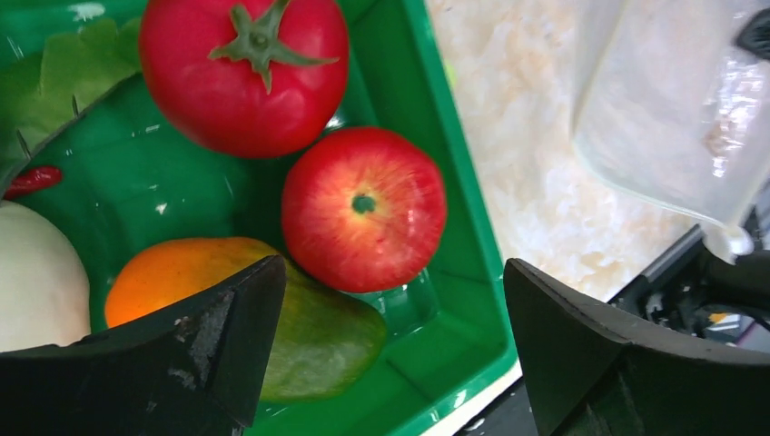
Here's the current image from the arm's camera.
A crop window starts centred on the image; to bring it closer to the red tomato near (225, 50), should it slide right or left?
Left.
To line the leaf near (57, 82) up horizontally with the red tomato near (225, 50) in the image, which way should it slide, right or left?
Right.
